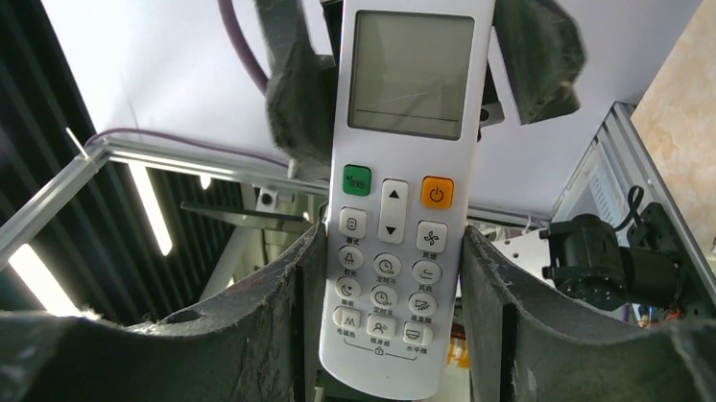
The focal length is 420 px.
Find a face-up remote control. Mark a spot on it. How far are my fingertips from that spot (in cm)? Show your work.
Where the fingertips would meet: pixel (396, 231), depth ≈ 14.9 cm
Face-up remote control: pixel (419, 3), depth ≈ 12.4 cm
Ahead = object depth - fingertip depth = 12.4 - 14.9 = -2.5 cm
Right of the fingertips ≈ 0.8 cm
Down from the fingertips ≈ -7.2 cm
Distance = √(ahead² + right² + down²) = √((-2.5)² + 0.8² + (-7.2)²) = 7.7 cm
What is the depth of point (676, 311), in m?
0.447
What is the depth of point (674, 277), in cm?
44.6
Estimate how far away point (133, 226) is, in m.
3.083
